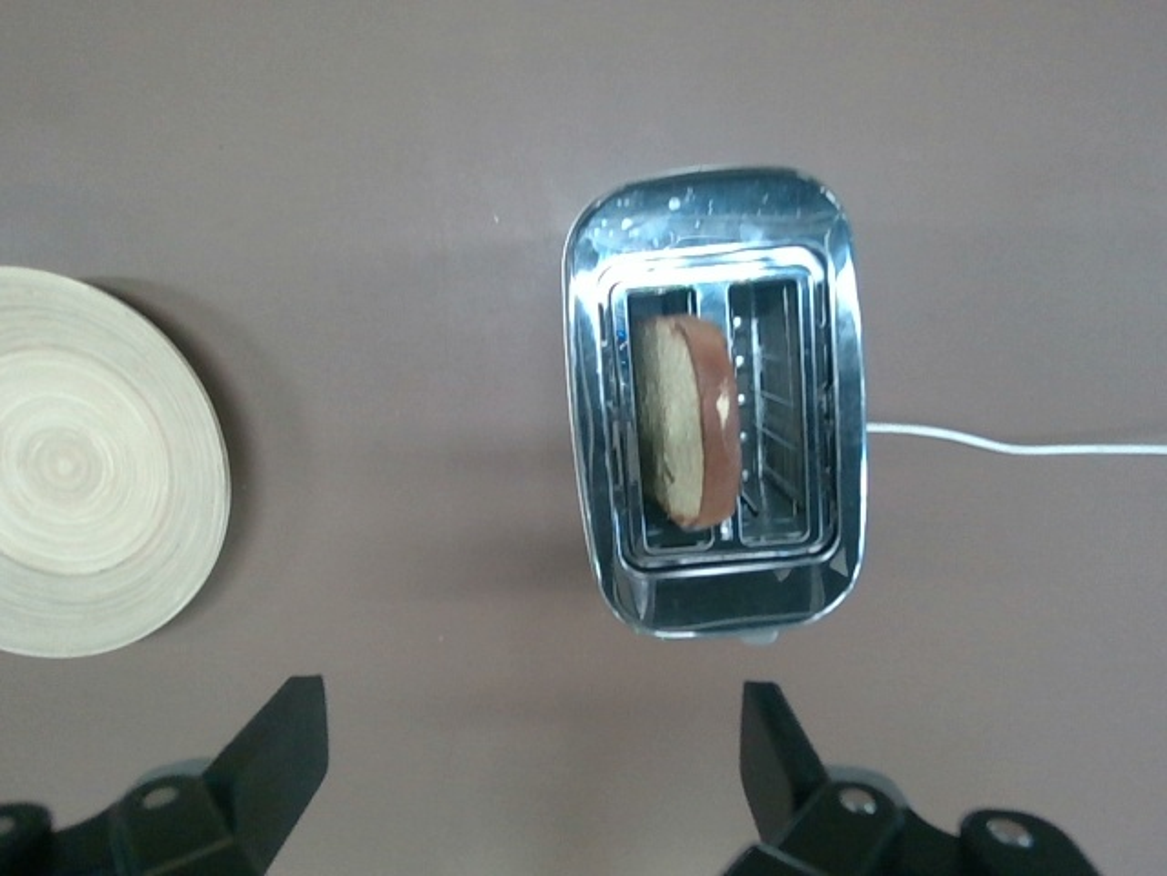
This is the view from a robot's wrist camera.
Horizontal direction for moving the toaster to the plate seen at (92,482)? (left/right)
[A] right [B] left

B

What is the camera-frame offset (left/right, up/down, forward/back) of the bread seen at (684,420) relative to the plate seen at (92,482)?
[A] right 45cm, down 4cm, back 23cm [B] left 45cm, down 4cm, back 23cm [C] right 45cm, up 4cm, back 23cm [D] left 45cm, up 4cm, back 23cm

C

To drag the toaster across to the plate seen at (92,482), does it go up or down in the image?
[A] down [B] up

A

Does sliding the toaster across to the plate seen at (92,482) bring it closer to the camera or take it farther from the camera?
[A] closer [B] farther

B

